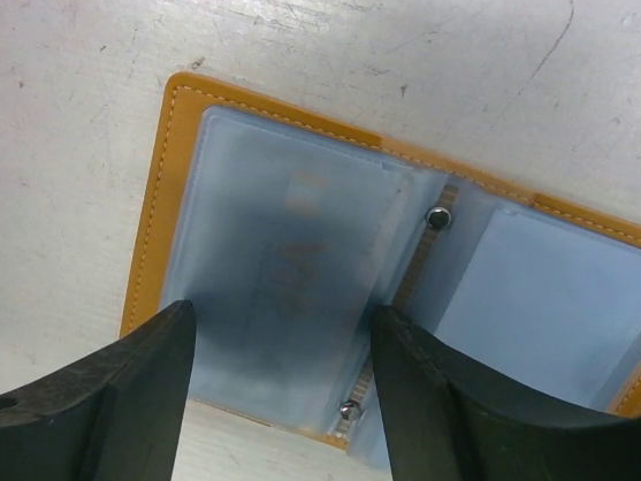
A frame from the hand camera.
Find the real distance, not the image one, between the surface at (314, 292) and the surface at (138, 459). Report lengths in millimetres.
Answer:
70 millimetres
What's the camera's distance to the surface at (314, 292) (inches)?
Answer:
5.8 inches
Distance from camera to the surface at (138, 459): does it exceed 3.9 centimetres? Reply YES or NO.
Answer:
YES
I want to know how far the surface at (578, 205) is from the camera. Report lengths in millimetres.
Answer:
140 millimetres
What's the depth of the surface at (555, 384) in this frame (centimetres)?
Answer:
14.8 centimetres
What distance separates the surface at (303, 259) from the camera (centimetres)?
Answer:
14.4 centimetres
